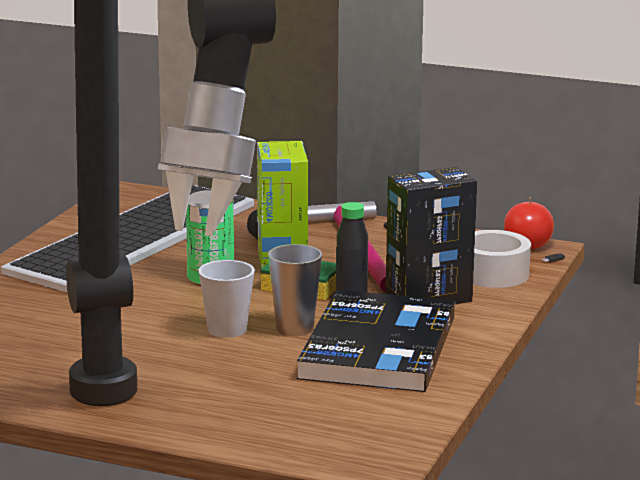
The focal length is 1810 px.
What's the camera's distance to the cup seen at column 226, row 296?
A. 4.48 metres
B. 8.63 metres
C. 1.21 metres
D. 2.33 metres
D
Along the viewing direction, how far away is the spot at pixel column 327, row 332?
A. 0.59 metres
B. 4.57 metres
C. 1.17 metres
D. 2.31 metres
D
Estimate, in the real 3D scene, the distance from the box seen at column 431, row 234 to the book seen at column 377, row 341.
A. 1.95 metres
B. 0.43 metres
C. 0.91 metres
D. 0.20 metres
D
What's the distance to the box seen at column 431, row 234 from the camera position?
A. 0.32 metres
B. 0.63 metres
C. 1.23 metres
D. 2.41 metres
D
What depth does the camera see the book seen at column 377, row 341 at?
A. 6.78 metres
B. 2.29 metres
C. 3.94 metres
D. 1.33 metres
B
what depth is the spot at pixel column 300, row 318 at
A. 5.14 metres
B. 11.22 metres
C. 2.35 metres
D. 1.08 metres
C
